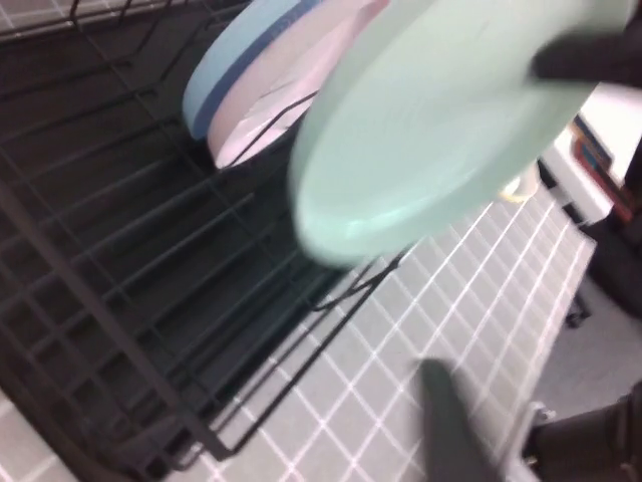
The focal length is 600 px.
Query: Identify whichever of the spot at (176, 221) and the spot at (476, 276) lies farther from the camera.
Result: spot at (476, 276)
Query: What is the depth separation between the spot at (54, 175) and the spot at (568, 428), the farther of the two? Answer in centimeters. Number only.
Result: 16.8
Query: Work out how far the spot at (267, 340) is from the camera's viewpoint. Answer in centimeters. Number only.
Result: 47.0
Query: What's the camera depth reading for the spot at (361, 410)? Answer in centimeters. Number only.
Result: 49.9
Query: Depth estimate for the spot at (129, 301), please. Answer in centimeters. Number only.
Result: 40.2
